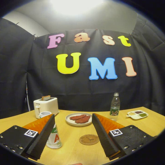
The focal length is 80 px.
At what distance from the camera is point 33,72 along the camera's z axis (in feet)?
2.618

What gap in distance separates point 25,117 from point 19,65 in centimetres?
72.9

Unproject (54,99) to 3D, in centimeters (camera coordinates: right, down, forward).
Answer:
(-20.5, 14.0, 51.5)

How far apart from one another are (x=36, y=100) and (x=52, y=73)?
0.474 m

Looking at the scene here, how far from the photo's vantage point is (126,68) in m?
0.800

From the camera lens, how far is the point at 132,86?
2.547 feet

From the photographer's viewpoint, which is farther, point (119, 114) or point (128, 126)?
point (119, 114)

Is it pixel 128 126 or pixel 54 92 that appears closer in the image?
pixel 128 126

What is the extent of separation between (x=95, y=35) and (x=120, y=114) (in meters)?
1.122

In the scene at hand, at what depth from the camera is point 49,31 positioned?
3.502 ft

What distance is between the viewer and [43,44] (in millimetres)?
860

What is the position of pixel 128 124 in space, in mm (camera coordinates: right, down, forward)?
(270, 259, 295)

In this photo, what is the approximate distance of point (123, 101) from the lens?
0.760 metres

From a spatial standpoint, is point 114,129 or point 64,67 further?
point 64,67

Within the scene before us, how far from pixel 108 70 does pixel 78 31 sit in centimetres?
80.1

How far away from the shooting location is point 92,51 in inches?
32.87

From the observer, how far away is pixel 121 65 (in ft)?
2.652
